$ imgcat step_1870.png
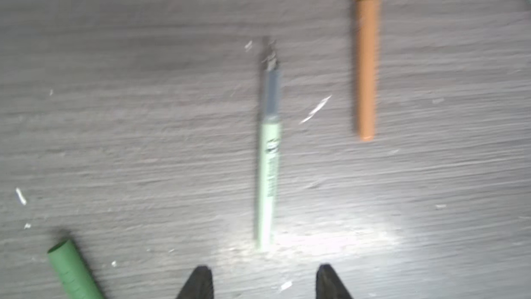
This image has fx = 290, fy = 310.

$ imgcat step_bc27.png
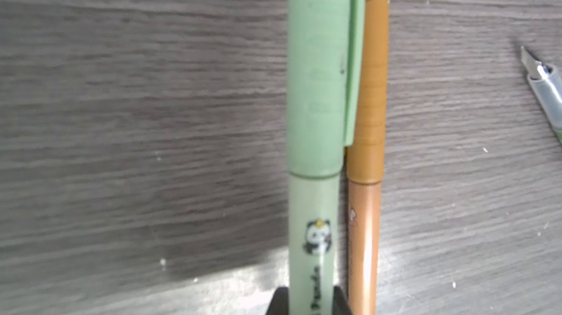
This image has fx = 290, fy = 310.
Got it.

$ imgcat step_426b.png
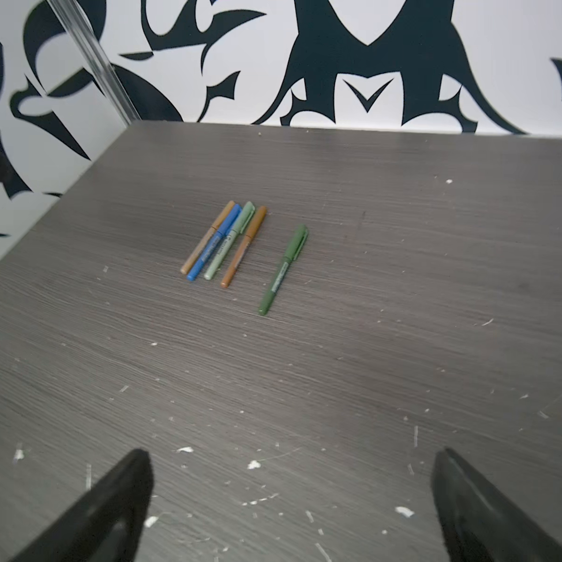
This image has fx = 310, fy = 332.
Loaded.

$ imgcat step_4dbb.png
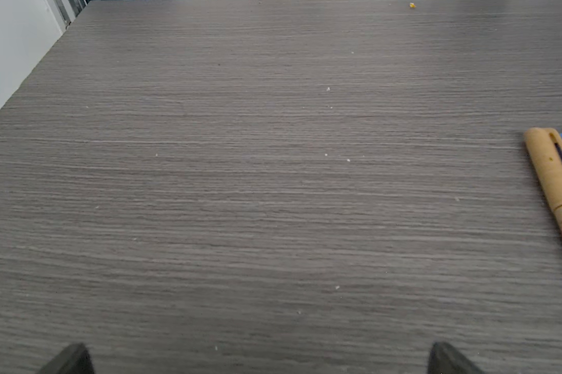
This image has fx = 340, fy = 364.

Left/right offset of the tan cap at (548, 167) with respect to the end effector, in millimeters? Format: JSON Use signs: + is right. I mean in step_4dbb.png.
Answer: {"right_mm": 173}
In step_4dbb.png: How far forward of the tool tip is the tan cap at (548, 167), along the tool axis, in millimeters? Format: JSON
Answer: {"estimate_mm": 115}
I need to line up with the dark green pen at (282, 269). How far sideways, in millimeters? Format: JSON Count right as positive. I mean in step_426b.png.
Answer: {"right_mm": -10}
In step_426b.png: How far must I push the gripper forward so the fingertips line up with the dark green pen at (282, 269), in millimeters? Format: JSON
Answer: {"estimate_mm": 320}
